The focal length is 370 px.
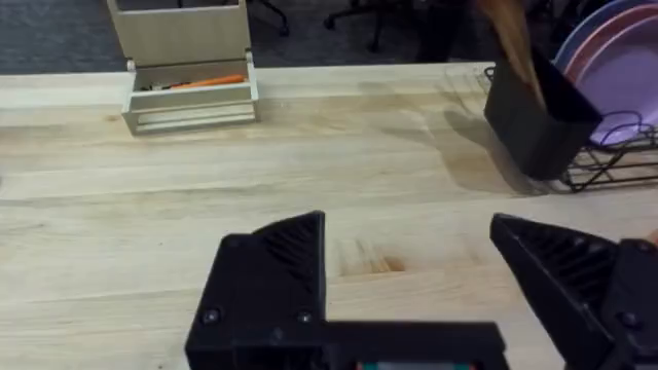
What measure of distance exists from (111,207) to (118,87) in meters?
0.252

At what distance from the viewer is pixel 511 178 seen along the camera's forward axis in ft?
1.673

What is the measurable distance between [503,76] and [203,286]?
1.440ft

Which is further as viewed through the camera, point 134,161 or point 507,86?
point 134,161

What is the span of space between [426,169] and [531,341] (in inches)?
9.40

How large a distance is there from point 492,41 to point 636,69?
2.289m

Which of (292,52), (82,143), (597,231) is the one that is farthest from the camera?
(292,52)

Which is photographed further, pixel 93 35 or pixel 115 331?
pixel 93 35

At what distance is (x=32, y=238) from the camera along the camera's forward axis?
1.387 ft

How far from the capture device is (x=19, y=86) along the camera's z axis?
0.598 m

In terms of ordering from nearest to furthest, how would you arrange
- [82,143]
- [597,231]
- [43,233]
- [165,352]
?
1. [165,352]
2. [43,233]
3. [597,231]
4. [82,143]

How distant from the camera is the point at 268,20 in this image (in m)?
2.608

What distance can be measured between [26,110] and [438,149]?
617 millimetres

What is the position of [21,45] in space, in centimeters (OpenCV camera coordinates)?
(-190.5, -89.4, 233.5)

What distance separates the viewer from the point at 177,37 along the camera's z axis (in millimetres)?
556

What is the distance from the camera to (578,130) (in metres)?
0.393

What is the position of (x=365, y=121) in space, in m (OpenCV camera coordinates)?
(0.060, -0.103, 0.575)

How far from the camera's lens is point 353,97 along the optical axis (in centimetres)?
61.5

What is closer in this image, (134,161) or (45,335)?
(45,335)

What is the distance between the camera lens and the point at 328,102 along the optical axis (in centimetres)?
60.5

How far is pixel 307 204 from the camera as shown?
47.0 centimetres

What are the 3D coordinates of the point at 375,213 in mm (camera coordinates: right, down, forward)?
(61, 30, 465)

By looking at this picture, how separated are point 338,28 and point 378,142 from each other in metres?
2.271
